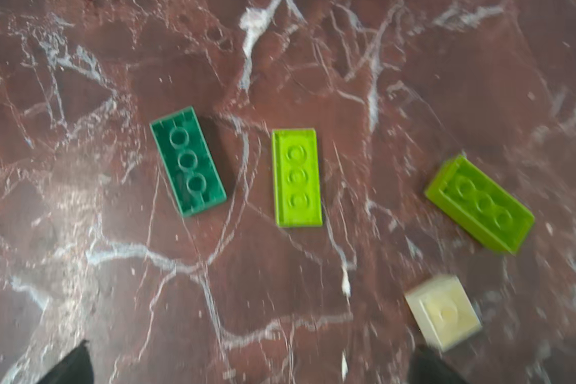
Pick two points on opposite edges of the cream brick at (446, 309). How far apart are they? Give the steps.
True size ≈ 3.8 cm
Endpoints: (417, 325), (468, 298)
Apparent size = √((468 − 417)² + (325 − 298)²) = 58 px
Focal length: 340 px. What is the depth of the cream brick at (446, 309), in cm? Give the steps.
Distance from the camera = focal length × true size ÷ apparent size = 340 × 3.8 ÷ 58 = 22.3 cm
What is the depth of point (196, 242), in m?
0.24
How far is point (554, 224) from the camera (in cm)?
26.8
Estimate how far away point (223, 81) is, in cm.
26.7
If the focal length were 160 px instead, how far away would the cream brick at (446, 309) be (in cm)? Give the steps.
Distance from the camera = focal length × true size ÷ apparent size = 160 × 3.8 ÷ 58 = 10.5 cm
